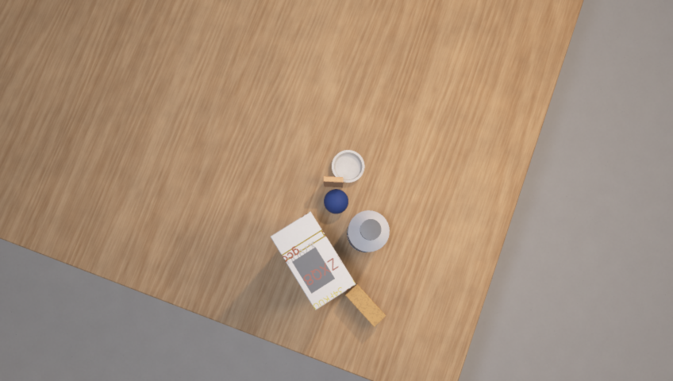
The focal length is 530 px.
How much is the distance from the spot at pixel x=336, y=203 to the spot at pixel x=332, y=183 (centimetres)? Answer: 3.3
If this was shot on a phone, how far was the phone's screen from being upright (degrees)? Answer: 83
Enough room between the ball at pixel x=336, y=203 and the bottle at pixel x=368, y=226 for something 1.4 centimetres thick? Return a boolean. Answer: true
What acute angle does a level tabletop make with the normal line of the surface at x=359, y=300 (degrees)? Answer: 90
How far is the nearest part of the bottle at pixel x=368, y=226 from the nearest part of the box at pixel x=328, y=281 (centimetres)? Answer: 2.8
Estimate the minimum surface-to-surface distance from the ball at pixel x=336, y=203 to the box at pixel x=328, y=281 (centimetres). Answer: 2.6
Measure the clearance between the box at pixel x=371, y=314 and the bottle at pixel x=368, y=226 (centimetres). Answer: 5.2
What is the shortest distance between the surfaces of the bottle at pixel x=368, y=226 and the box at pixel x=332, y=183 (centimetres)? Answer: 5.7
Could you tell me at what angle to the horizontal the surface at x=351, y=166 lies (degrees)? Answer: 0
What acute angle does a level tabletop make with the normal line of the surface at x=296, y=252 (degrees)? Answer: 90
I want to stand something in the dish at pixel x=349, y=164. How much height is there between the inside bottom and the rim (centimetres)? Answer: 1.0
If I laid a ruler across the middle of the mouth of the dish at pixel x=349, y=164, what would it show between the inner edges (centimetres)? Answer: 4.8
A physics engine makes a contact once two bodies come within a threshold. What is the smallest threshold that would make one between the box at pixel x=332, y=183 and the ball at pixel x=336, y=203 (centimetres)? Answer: 0.6
